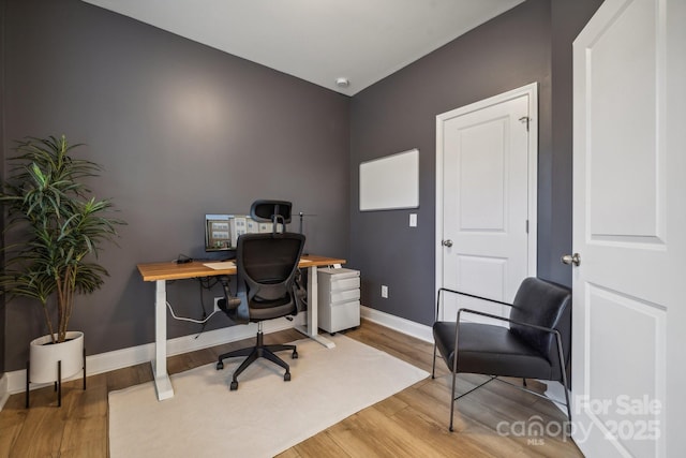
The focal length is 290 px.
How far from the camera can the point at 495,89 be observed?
2.28 m

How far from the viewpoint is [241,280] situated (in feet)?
6.36

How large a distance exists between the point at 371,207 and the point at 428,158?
0.88 meters

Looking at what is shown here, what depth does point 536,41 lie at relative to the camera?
2033mm

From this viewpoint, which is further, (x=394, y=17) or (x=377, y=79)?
(x=377, y=79)

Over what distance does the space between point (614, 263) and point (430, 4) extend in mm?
2103

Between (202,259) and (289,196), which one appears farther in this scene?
(289,196)

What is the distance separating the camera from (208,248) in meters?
2.46

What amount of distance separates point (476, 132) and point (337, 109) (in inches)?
70.9

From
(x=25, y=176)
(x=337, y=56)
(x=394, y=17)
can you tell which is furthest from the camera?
(x=337, y=56)

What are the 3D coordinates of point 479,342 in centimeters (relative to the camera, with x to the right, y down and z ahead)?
(76, 63, 159)

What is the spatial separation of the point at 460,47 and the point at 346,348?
9.31 feet

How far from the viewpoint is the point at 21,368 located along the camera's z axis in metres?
1.90

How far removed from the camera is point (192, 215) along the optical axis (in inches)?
101

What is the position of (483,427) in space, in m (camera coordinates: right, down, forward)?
(0.77, 1.08, 1.56)

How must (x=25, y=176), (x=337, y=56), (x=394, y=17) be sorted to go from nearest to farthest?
(x=25, y=176) → (x=394, y=17) → (x=337, y=56)

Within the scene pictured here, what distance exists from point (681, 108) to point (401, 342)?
7.82 feet

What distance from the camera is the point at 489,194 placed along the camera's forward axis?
2.31m

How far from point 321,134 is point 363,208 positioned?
1020mm

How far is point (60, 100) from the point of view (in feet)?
6.66

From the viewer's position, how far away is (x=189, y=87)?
254 cm

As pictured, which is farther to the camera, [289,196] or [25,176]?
[289,196]

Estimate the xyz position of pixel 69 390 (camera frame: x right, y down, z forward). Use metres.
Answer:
(-1.81, 1.07, 1.90)
